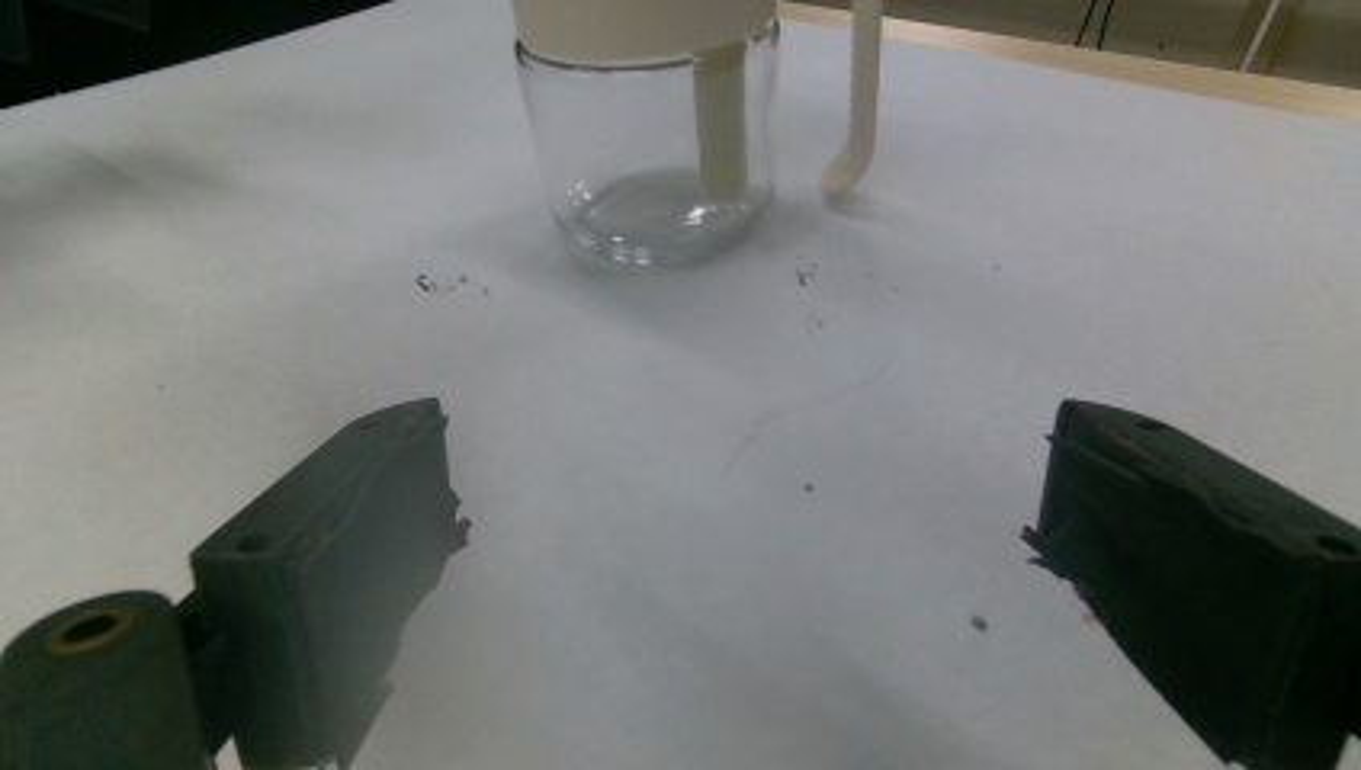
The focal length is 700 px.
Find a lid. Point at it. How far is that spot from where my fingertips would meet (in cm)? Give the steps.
Where the fingertips would meet: at (734, 438), depth ≈ 11.2 cm
Lid: at (621, 33), depth ≈ 18.6 cm
Forward = object depth - fingertip depth = 18.6 - 11.2 = 7.4 cm
Right of the fingertips ≈ -2.4 cm
Down from the fingertips ≈ -10.3 cm
Distance = √(forward² + right² + down²) = √(7.4² + (-2.4)² + (-10.3)²) = 12.9 cm
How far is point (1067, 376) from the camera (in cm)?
18.6
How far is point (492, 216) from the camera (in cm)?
27.3
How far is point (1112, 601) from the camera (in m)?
0.08
